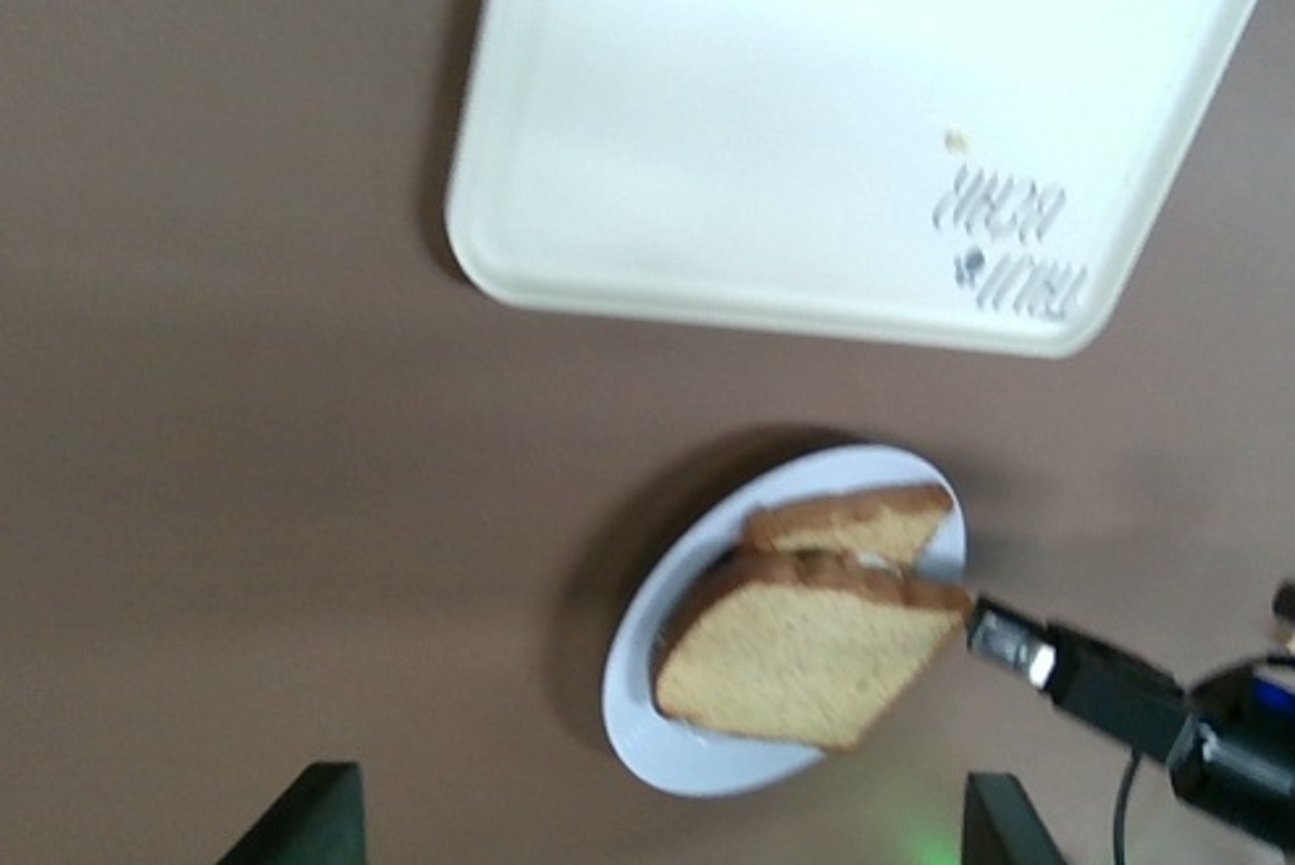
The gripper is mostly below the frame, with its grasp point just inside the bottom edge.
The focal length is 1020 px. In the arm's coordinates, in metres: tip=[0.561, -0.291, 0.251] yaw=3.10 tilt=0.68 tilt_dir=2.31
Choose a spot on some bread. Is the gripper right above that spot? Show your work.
Bread: pixel (789, 648)
Spot straight below the gripper: (335, 294)
Gap right in the image: about 0.155 m
Gap up in the image: about -0.195 m
Image right, in the arm's axes = (cos(yaw), sin(yaw)) = (cos(3.10), sin(3.10)) = (-0.999, 0.042)
Image up, in the arm's axes = (-sin(yaw), cos(yaw)) = (-0.042, -0.999)
Move = gap right * image right + gap up * image up = 0.155 * (-0.999, 0.042) + (-0.195) * (-0.042, -0.999) = (-0.147, 0.201) m
Goal = tip + move = (0.561, -0.291) + (-0.147, 0.201) = (0.414, -0.090) m
Length of the move = sqrt((-0.147)^2 + 0.201^2) = 0.249 m
Lined up (within 0.02 m)? 0.249 >= 0.02, so no
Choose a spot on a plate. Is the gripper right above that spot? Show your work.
Plate: pixel (679, 758)
Spot straight below the gripper: (335, 294)
Gap right in the image: about 0.114 m
Gap up in the image: about -0.286 m
Image right, in the arm's axes = (cos(yaw), sin(yaw)) = (cos(3.10), sin(3.10)) = (-0.999, 0.042)
Image up, in the arm's axes = (-sin(yaw), cos(yaw)) = (-0.042, -0.999)
Move = gap right * image right + gap up * image up = 0.114 * (-0.999, 0.042) + (-0.286) * (-0.042, -0.999) = (-0.102, 0.291) m
Goal = tip + move = (0.561, -0.291) + (-0.102, 0.291) = (0.459, 0.000) m
Length of the move = sqrt((-0.102)^2 + 0.291^2) = 0.308 m
Lined up (within 0.02 m)? 0.308 >= 0.02, so no
